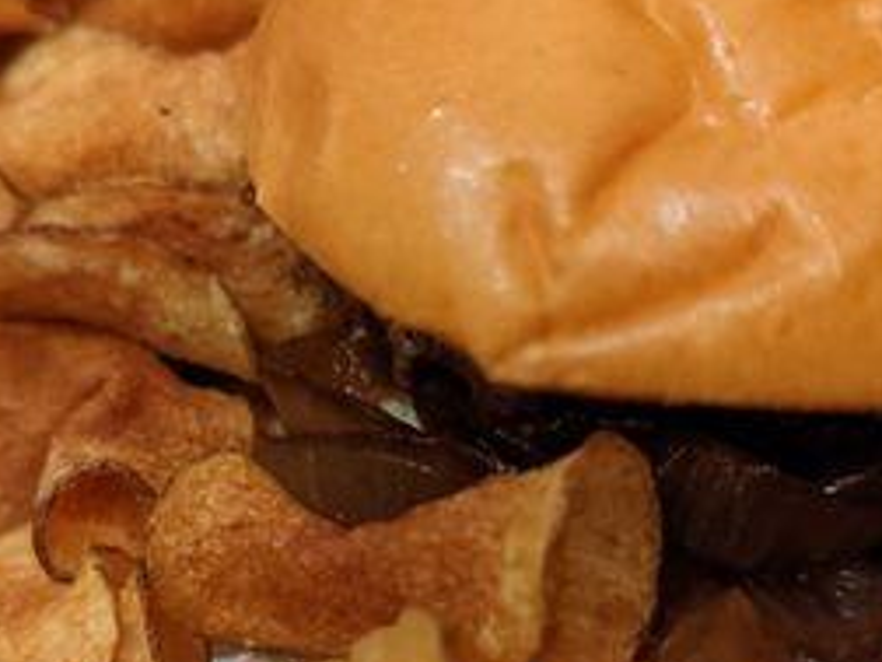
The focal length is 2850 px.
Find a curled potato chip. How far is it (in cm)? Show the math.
Pixel: (442, 558)
Edge pixels: (148, 555), (652, 593)
Apparent size = sqrt((652 - 148)^2 + (593 - 555)^2) = 505 px
Physical size ≈ 4.4 cm
Distance from the camera = focal length * physical size / apparent size = 2850 * 4.4 / 505 = 24.8 cm
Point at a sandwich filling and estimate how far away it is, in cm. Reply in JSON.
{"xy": [792, 520], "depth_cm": 25.3}
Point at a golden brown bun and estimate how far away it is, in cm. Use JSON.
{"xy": [733, 106], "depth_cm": 24.7}
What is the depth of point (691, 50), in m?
0.251
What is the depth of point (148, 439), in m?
0.293
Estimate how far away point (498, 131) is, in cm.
24.9
